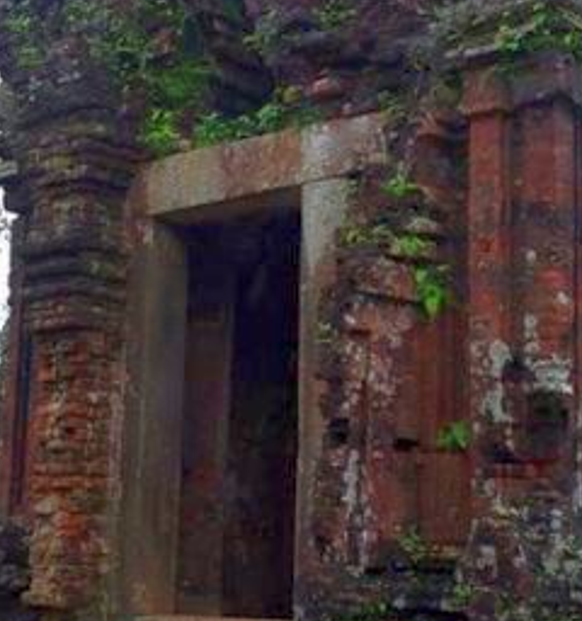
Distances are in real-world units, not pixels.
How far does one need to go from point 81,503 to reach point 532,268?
11.3 feet

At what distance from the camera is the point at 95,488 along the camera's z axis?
942 cm

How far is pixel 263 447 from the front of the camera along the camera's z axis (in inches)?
422

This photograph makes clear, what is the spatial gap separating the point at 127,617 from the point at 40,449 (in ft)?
3.82

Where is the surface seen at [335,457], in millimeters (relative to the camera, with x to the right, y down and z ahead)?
(230, 751, 7842)

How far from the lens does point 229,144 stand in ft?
30.5

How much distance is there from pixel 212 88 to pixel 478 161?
259 centimetres

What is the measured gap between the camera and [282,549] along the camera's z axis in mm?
10767

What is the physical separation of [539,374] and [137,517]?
3135 mm

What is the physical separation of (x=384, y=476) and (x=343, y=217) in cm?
160

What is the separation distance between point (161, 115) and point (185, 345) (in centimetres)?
155

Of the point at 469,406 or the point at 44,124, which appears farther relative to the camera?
the point at 44,124

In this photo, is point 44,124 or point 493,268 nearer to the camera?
point 493,268

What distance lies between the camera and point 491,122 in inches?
304

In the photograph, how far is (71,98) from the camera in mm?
9713

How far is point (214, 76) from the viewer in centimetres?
971

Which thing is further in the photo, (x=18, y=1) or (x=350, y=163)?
(x=18, y=1)

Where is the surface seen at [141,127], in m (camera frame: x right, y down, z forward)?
(-0.96, -1.18, 9.80)

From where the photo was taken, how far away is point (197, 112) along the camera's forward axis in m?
9.73

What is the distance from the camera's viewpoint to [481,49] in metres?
7.70

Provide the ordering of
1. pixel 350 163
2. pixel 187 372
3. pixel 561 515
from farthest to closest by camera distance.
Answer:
1. pixel 187 372
2. pixel 350 163
3. pixel 561 515

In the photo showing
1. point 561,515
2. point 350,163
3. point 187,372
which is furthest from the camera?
point 187,372

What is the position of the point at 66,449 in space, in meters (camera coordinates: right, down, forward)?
(-1.37, 0.85, 9.39)
